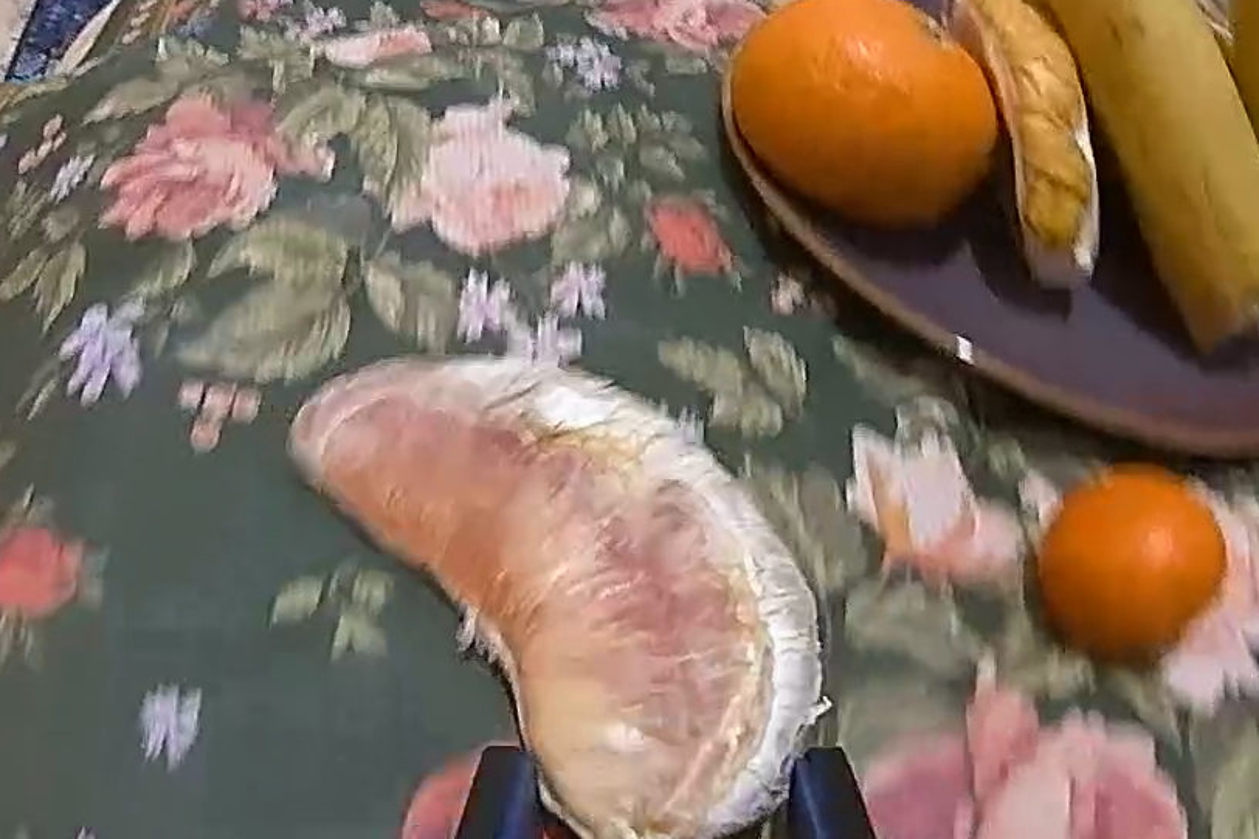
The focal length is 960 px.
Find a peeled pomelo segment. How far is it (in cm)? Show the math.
Location: (638, 604)
Edge pixels: (483, 646), (721, 469)
Apparent size = √((721 - 483)² + (646 - 469)²) = 297 px
Physical size ≈ 4.3 cm
Depth = focal length · physical size / apparent size = 960 · 4.3 / 297 = 13.9 cm
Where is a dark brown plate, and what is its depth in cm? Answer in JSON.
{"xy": [1103, 351], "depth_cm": 20.2}
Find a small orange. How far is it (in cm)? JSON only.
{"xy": [862, 106], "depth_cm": 17.9}
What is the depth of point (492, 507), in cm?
14.0
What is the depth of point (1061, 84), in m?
0.18
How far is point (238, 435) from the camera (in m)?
0.15
